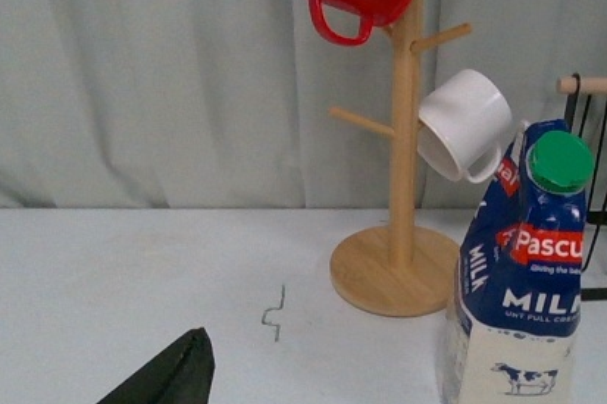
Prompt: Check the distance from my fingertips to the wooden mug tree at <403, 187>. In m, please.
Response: 0.38 meters.

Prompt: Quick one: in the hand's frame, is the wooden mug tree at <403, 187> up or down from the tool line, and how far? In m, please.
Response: 0.15 meters down.

